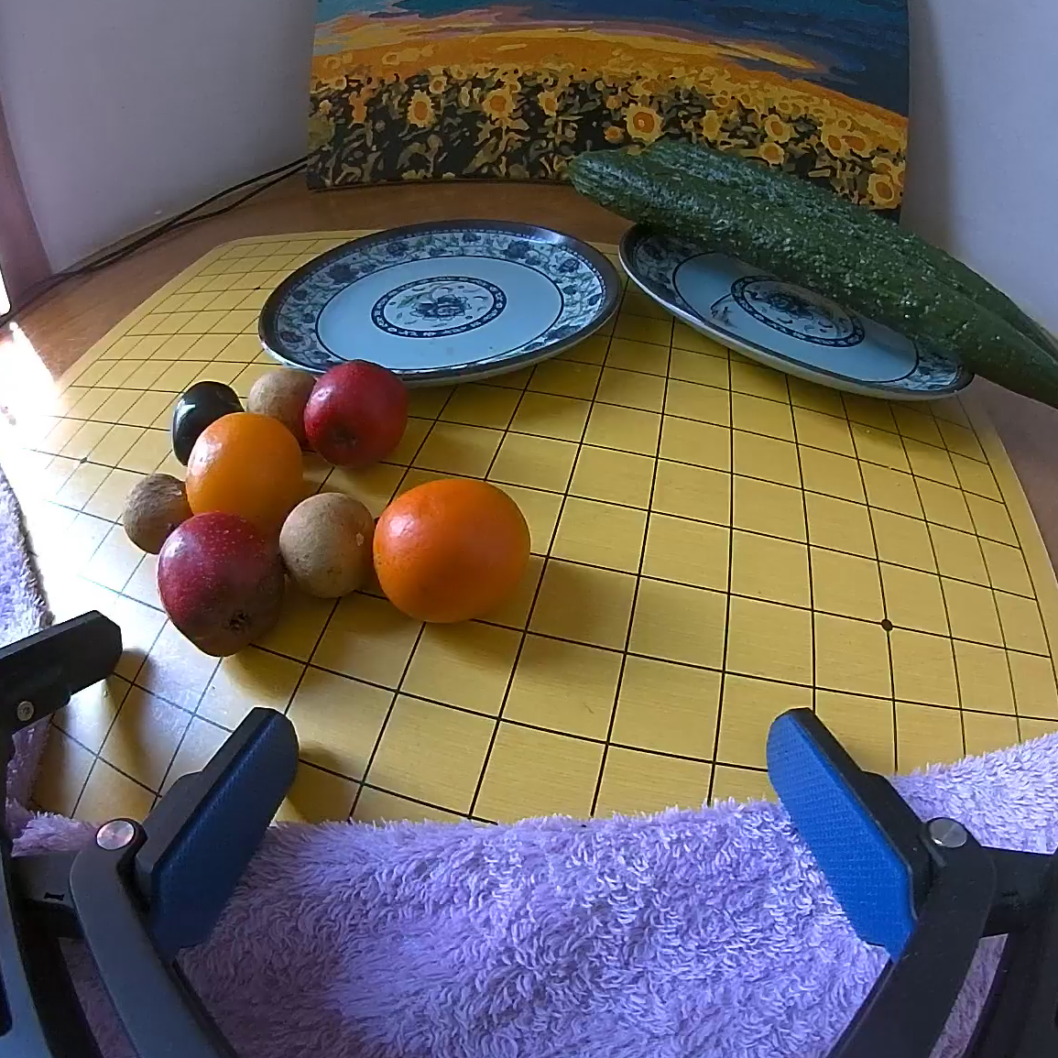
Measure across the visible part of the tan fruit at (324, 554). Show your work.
Physical size ≈ 2.5 cm
Endpoints: (322, 597), (329, 492)
Size in the image = √((329 - 322)² + (597 - 492)²) = 105 px
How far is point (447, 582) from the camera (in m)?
0.113
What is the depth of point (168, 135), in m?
0.338
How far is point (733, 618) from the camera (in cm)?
13.3
